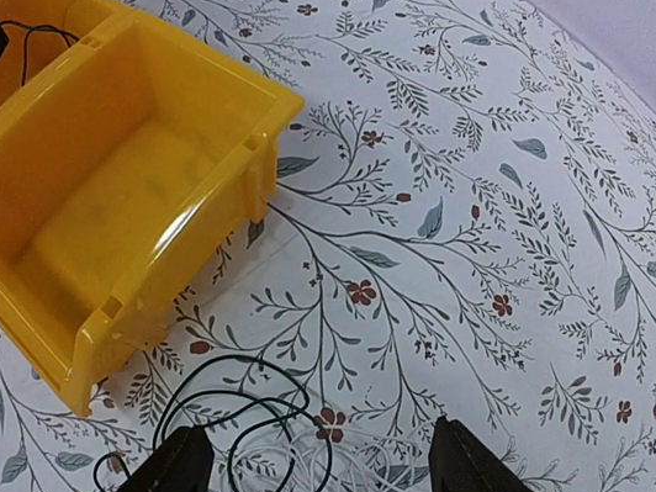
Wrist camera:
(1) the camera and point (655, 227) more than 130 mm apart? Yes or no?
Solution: Yes
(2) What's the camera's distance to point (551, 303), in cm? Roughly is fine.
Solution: 25 cm
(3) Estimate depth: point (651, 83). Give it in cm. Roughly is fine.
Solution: 36 cm
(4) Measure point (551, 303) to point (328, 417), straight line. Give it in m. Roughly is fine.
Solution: 0.16 m
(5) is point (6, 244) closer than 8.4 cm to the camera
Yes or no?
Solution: No
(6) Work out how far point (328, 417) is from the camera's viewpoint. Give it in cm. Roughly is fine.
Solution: 21 cm
